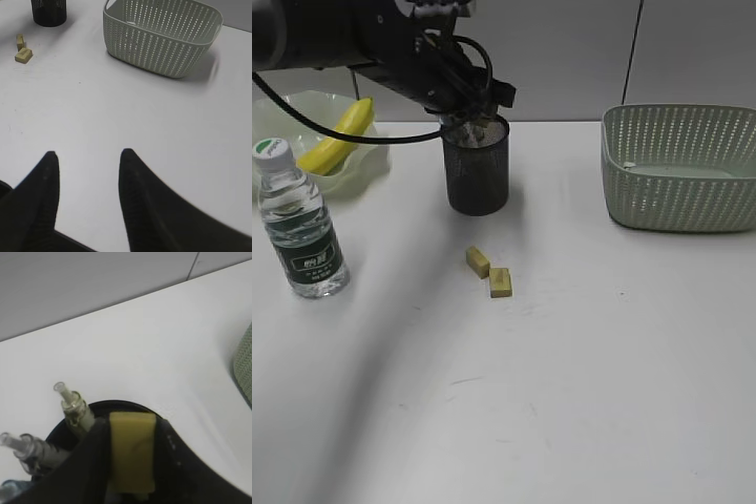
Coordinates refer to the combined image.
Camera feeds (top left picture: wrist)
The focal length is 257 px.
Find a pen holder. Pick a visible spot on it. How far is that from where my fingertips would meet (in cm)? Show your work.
Where the fingertips would meet: at (90, 170), depth ~ 12.1 cm
Pen holder: at (49, 11), depth ~ 56.1 cm
Forward = object depth - fingertip depth = 56.1 - 12.1 = 44.0 cm
Right of the fingertips ~ -9.3 cm
Down from the fingertips ~ -25.2 cm
Distance = sqrt(forward**2 + right**2 + down**2) = sqrt(44.0**2 + (-9.3)**2 + (-25.2)**2) = 51.6 cm
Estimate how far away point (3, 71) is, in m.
0.486
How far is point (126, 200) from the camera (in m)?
0.106
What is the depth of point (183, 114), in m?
0.441
